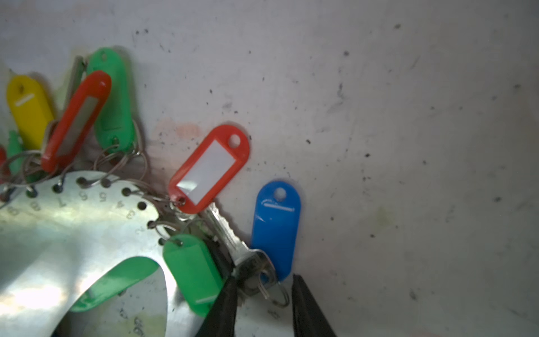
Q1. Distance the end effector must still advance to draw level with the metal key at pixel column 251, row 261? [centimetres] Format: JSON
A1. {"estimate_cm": 0.7}

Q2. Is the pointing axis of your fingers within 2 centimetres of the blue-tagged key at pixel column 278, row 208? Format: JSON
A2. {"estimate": false}

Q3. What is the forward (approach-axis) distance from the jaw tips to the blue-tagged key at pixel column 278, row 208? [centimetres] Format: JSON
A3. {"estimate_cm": 1.5}

